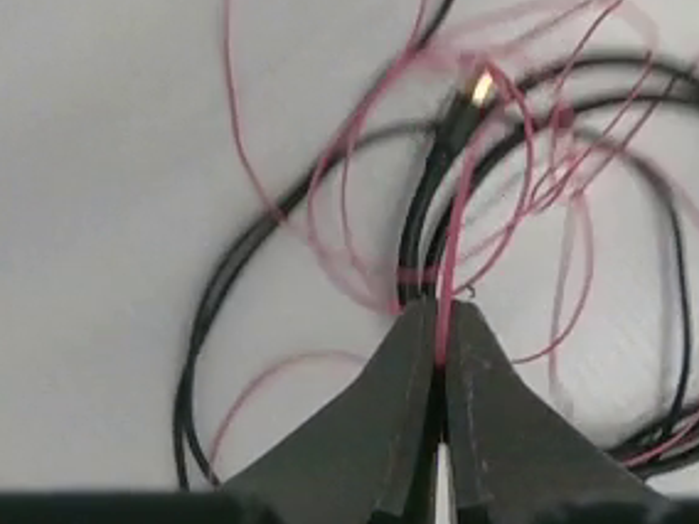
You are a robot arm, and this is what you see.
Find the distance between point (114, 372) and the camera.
34.1 centimeters
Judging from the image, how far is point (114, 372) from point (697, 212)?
21.0 centimeters
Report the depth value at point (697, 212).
33.1 centimeters
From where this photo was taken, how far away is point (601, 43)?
32.6 centimeters
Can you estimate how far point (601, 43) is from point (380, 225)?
10.0 centimeters
